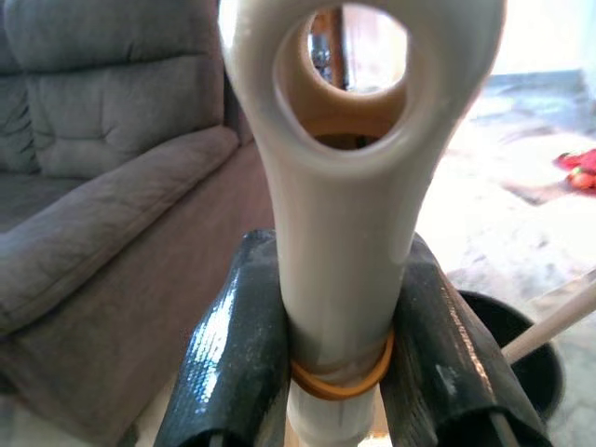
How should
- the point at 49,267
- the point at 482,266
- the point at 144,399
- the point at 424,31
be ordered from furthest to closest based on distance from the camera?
the point at 482,266 → the point at 144,399 → the point at 49,267 → the point at 424,31

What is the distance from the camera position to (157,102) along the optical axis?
36.36 inches

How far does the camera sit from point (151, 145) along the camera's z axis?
961 mm

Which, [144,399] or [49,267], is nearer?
[49,267]

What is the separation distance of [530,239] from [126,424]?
124.7 cm

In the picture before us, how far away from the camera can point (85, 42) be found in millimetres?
959

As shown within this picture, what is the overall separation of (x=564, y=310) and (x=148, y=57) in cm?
96.3

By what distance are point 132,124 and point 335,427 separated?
1.02 m

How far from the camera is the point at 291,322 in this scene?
0.213ft

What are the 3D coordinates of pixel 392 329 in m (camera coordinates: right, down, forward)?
(0.016, 0.019, 0.067)

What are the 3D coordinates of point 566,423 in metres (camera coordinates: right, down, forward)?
(0.539, 0.406, 0.767)

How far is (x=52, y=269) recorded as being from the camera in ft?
1.91

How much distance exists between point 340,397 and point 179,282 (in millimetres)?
837

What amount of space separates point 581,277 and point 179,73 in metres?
1.20

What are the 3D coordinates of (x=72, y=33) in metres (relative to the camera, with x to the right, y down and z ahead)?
(-0.580, -0.479, 0.962)

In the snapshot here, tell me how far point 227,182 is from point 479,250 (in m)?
0.83

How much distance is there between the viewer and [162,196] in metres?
0.81

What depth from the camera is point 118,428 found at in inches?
31.71

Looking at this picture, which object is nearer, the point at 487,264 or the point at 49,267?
the point at 49,267

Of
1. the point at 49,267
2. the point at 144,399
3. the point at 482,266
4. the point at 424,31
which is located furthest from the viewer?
the point at 482,266

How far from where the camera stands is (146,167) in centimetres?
83.9

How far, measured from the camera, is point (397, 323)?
64 mm
